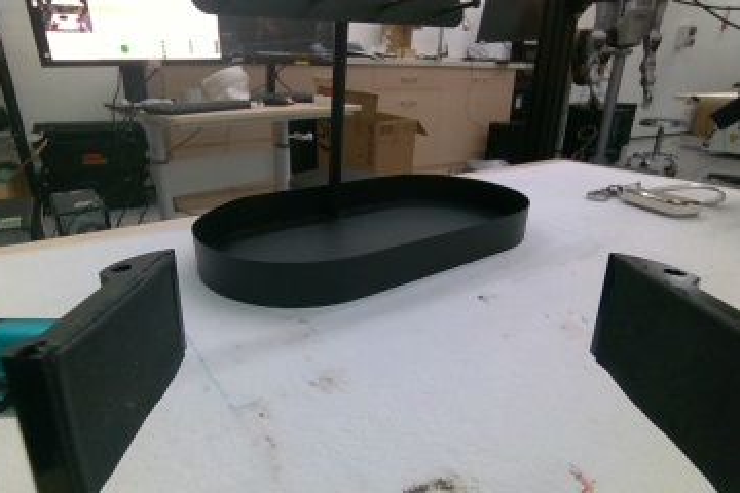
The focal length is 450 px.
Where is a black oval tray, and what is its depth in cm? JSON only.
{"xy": [360, 259], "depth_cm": 27.2}
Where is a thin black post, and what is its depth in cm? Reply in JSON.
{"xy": [338, 105], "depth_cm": 38.3}
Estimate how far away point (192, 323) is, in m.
0.256
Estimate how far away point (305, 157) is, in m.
2.527
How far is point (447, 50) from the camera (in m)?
3.173
